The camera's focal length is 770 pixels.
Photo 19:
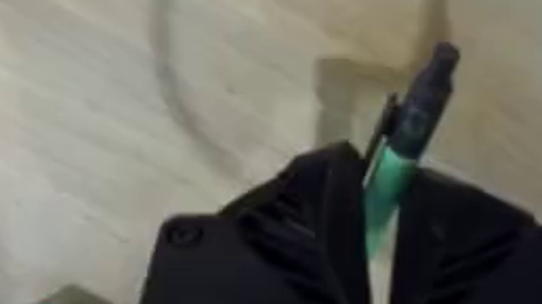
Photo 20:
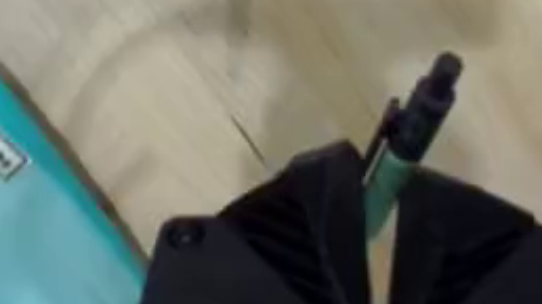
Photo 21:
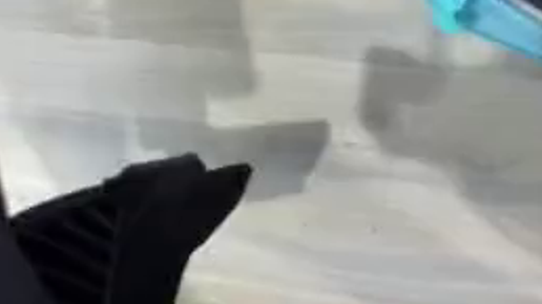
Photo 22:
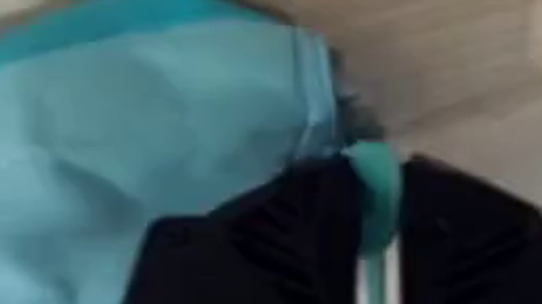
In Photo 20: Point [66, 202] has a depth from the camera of 41 cm.
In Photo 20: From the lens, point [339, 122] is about 45 cm away.
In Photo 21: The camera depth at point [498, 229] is 40 cm.
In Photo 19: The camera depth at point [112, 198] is 29 cm.
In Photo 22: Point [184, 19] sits 21 cm from the camera.
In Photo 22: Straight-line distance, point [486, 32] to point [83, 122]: 12 cm.
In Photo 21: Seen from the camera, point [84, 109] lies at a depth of 48 cm.
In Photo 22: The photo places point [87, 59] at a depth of 21 cm.
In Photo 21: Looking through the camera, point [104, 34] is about 47 cm away.
